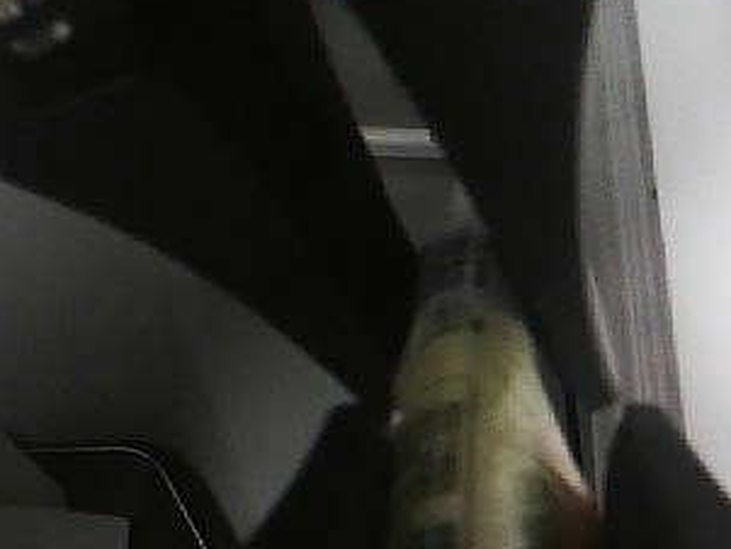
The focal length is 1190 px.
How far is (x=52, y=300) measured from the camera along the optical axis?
1104mm

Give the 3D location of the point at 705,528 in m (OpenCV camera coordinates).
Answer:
(0.026, 0.019, 0.090)

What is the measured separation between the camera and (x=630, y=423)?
0.11 m

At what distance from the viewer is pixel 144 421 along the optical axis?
106.7cm

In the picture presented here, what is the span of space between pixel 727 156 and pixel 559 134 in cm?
15.7

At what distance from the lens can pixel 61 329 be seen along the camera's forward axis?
1.10 metres

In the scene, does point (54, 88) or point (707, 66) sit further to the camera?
point (707, 66)

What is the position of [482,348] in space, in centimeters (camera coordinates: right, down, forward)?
(1.1, 0.7, 11.7)

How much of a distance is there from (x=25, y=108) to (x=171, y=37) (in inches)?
0.53

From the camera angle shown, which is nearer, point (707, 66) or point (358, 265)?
point (358, 265)

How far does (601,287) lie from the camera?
25.7 centimetres

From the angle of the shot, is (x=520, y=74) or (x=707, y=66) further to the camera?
(x=707, y=66)

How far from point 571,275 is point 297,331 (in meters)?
0.03

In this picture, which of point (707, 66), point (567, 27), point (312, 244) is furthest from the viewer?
point (707, 66)

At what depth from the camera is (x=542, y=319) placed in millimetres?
129

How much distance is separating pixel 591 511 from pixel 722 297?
0.15 meters

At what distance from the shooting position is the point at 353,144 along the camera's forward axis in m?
0.13

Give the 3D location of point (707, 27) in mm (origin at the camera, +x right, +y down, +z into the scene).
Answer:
(79, -57, 264)

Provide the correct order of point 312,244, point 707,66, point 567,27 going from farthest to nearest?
point 707,66 → point 312,244 → point 567,27

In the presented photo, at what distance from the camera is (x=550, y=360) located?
0.14 meters

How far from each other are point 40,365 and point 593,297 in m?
1.00

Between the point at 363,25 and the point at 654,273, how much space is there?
0.564ft

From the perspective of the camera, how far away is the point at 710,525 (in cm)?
9.0
